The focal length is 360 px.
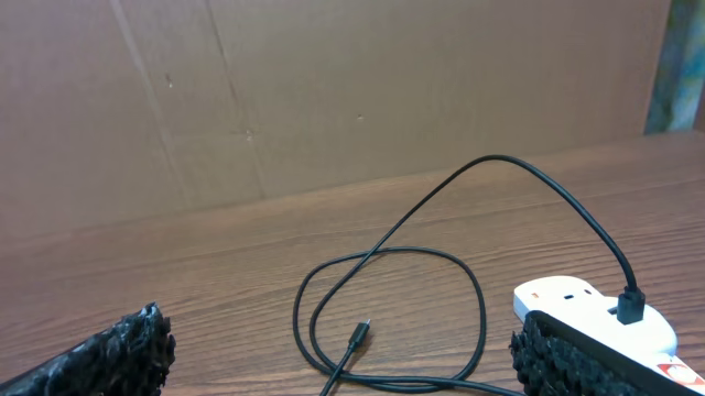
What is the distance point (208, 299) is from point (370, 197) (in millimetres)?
285

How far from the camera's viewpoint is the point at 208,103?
0.587m

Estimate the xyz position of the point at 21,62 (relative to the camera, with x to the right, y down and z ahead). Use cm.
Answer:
(-51.6, -21.2, 55.8)

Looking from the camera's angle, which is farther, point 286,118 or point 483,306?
point 286,118

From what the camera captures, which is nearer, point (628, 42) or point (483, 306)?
point (483, 306)

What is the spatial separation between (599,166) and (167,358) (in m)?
0.625

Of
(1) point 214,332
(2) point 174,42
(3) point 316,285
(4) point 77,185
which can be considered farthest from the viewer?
(4) point 77,185

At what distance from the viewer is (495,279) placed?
0.362 metres

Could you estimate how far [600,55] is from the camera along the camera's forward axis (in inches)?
21.96

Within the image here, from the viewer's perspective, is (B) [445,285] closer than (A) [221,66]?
Yes

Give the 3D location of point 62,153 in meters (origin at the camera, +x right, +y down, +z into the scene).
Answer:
(-0.502, -0.075, 0.619)

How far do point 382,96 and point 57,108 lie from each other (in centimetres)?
54.0

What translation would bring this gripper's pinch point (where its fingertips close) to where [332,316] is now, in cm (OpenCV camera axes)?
(-1.7, 8.5, 26.3)

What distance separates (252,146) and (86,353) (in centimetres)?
57.4

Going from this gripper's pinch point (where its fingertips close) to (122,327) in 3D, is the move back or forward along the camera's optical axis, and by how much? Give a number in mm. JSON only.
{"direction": "back", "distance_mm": 17}

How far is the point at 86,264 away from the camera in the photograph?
1.803ft

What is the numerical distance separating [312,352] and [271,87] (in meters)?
0.418

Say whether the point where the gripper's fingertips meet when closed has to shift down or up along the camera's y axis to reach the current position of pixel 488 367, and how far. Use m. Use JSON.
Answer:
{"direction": "down", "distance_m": 0.099}

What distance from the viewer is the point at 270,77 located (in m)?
0.570

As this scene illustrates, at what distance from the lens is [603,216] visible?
426 millimetres

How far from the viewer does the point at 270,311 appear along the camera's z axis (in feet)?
1.243

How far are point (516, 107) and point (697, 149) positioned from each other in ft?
0.875

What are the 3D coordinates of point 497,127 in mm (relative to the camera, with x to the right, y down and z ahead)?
(251, -118, 604)

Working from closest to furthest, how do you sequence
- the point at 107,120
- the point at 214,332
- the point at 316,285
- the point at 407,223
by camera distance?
the point at 214,332 < the point at 316,285 < the point at 407,223 < the point at 107,120

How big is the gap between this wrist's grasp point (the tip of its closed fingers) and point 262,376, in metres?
0.255

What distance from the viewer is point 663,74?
571 mm

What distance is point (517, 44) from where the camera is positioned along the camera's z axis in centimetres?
55.1
